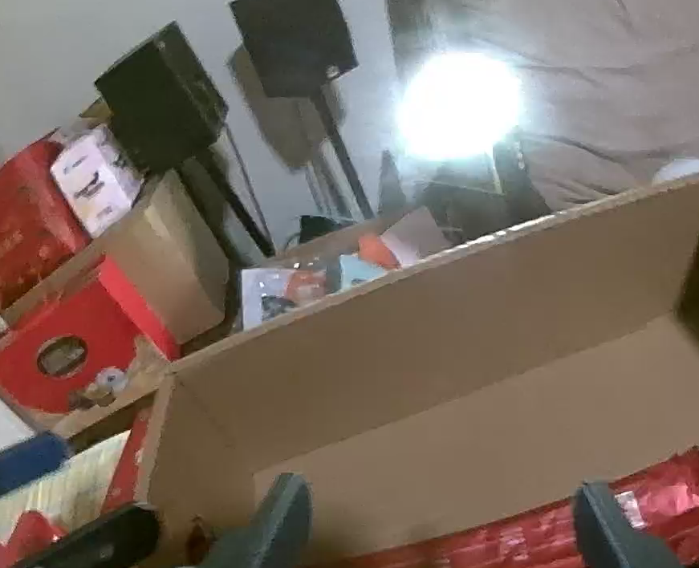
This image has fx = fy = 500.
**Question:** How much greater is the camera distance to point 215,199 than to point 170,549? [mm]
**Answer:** From the camera, point 215,199 is more distant than point 170,549 by 915 millimetres.

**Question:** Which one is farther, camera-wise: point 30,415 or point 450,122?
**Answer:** Of point 30,415 and point 450,122, the camera is farther from point 30,415.

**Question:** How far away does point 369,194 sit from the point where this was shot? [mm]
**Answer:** The depth at point 369,194 is 1200 millimetres.

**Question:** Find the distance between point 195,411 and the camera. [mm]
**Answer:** The camera is separated from point 195,411 by 301 millimetres.

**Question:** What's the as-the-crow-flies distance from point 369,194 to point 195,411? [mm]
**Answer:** The estimated distance from point 195,411 to point 369,194 is 958 millimetres.

